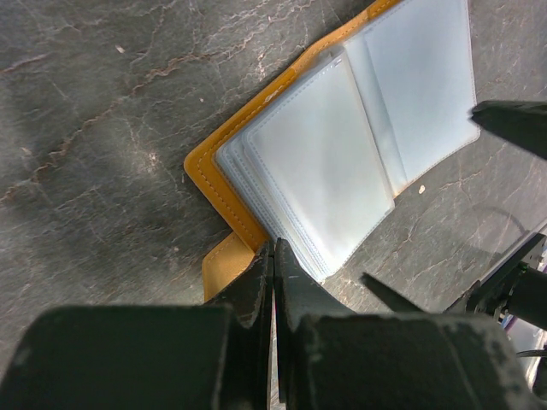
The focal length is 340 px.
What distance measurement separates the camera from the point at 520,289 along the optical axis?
38.7 centimetres

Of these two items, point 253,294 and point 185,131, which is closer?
point 253,294

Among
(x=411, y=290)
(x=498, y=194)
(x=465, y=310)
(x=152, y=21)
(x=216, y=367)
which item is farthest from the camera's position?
(x=465, y=310)

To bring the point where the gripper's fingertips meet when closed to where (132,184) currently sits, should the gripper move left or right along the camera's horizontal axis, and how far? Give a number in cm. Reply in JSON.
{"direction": "left", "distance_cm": 4.7}

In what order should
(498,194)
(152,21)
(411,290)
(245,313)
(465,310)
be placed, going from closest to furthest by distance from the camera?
(245,313)
(152,21)
(411,290)
(498,194)
(465,310)

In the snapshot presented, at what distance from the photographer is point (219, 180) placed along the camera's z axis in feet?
0.41

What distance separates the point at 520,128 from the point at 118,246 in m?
0.16

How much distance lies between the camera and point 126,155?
108mm

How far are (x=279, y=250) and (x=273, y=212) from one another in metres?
0.02

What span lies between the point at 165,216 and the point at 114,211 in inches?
0.70

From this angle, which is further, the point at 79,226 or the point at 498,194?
the point at 498,194

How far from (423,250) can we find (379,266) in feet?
0.18

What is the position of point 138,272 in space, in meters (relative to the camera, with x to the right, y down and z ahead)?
(-0.051, 0.025, 0.122)

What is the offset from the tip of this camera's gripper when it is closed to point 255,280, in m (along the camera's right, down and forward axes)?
(-0.005, 0.002, -0.052)

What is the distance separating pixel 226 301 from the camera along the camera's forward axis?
0.08 metres

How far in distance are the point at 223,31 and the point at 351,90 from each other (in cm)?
6.0

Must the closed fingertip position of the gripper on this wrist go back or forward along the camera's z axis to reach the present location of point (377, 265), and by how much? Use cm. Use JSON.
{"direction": "forward", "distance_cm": 7.4}

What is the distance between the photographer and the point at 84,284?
11.2cm

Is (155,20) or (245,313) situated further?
(155,20)

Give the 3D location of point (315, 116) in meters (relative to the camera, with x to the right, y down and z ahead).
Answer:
(0.015, -0.037, 0.139)

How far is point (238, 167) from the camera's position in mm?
126

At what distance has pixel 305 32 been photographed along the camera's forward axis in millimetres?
136

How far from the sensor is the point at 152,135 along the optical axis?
111mm

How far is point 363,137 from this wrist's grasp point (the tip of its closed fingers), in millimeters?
68

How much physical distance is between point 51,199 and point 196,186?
0.05m

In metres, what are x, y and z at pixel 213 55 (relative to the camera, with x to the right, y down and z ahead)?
(-0.023, -0.052, 0.116)

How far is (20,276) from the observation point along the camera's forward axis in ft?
0.33
